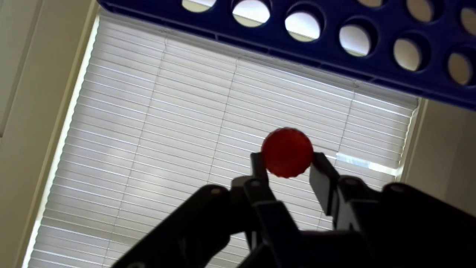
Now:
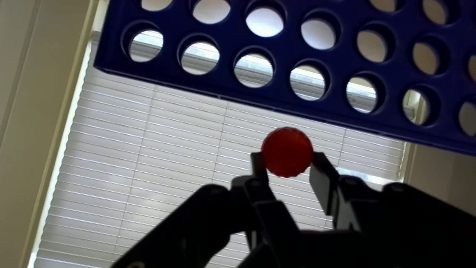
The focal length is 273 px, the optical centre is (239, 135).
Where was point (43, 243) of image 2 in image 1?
[47, 211]
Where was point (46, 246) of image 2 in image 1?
[50, 214]
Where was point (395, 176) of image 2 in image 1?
[395, 164]
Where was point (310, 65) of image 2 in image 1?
[305, 10]
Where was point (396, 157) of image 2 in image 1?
[398, 146]
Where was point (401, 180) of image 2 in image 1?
[401, 169]
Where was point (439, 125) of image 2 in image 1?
[429, 71]
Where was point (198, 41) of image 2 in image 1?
out of view
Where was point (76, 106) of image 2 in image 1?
[82, 80]
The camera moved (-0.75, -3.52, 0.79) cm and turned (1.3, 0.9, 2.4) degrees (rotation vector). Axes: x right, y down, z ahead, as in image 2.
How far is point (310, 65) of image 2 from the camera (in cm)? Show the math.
Same point in image 1: (305, 10)
Lens distortion: small
Corrected for the turn = (305, 10) rotated by (-1.3, -0.9, -2.4) degrees = (295, 15)
Disparity in y = 15 − 65 = -50 px
Pixels from centre = 15 − 135 = -120 px
Depth = (focal length × move down − pixels from centre × move ahead) / disparity = (273 × (-3.52) − (-120) × 0.79) / (-50) = (-960.96 − (-94.8)) / (-50) = -866.16 / (-50) = 17.3 cm
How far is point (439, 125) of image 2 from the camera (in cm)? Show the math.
Same point in image 1: (429, 71)
Lens distortion: small
Corrected for the turn = (429, 71) rotated by (-1.3, -0.9, -2.4) degrees = (419, 70)
Disparity in y = 70 − 125 = -55 px
Pixels from centre = 70 − 135 = -65 px
Depth = (focal length × move down − pixels from centre × move ahead) / disparity = (273 × (-3.52) − (-65) × 0.79) / (-55) = (-960.96 − (-51.35)) / (-55) = -909.61 / (-55) = 16.5 cm
